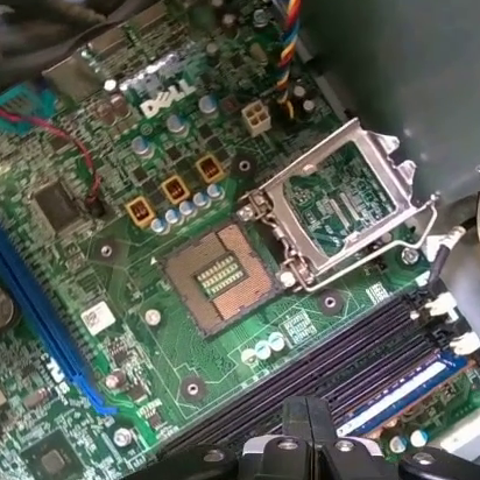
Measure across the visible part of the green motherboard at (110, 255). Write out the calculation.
Actual span: about 15.4 cm
Edge pixels: (29, 131), (212, 409)
Span in the image = sqrt((212 - 29)^2 + (409 - 131)^2) = 333 px
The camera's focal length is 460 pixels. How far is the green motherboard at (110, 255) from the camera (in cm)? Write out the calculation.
Depth = focal length * actual span / span in the image = 460 * 15.4 / 333 = 21.3 cm
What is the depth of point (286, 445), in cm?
11.4
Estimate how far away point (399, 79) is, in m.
0.16
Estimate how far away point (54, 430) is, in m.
0.21
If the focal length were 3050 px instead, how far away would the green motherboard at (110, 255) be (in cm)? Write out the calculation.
Depth = focal length * actual span / span in the image = 3050 * 15.4 / 333 = 141.1 cm
